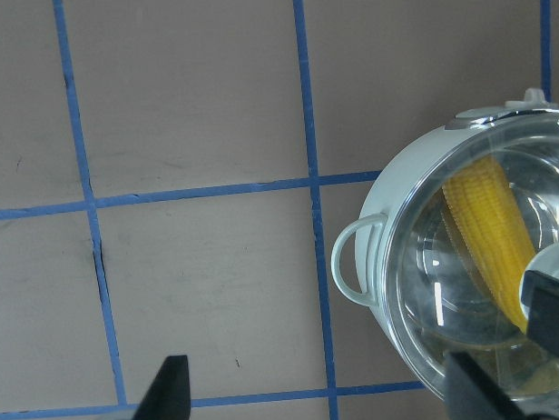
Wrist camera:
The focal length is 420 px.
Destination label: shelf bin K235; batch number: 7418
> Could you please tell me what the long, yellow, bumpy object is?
It looks like a cob of corn.
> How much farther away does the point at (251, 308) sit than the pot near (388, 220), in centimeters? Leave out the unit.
13.8
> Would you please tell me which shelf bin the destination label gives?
The destination label gives shelf bin K235.
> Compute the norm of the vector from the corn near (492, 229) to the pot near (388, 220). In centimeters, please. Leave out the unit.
9.7
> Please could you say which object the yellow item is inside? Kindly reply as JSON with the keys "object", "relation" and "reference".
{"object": "yellow corn", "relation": "in", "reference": "pot"}
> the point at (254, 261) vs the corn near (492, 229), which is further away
point at (254, 261)
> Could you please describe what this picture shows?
A shiny metal-lined pot with a pale outside and a yellow corn cob inside sits on a greyish surface marked with a grid of blue lines, with dark gripper parts at the edges of the view.
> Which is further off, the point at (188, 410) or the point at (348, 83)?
point at (348, 83)
